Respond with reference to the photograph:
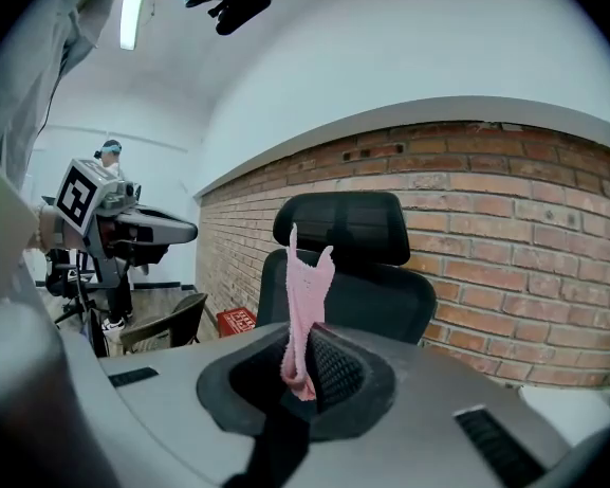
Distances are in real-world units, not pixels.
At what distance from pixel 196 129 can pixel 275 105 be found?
2523 mm

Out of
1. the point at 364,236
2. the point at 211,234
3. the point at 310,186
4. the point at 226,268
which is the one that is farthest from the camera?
the point at 211,234

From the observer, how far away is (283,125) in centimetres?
66.5

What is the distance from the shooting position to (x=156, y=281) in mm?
2027

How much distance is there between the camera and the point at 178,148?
1982 mm

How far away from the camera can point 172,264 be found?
7.148 feet

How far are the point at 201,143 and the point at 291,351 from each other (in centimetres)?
334.1

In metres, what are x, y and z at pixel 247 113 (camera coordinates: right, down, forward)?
(-0.440, -1.018, 0.998)

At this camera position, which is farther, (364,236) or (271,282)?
(271,282)

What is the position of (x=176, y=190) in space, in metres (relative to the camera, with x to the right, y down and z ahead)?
(-2.078, -0.868, 2.075)

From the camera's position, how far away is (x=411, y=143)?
43.8cm

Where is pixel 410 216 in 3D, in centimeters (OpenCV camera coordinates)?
(33.5, -8.6, 45.4)

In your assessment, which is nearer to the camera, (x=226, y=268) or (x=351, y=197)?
(x=351, y=197)

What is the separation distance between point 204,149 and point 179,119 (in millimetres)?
1005

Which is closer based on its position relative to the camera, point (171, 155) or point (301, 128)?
point (301, 128)

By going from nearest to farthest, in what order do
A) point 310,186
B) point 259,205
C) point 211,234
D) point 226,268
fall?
1. point 310,186
2. point 259,205
3. point 226,268
4. point 211,234

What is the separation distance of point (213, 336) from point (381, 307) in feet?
5.677

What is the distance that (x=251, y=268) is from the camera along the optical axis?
1.056 meters

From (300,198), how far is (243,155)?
2.352 ft

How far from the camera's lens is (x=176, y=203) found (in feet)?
6.895

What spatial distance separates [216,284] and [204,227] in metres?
0.925

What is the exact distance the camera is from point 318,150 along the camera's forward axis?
0.711 metres

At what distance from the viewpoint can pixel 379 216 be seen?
358 mm
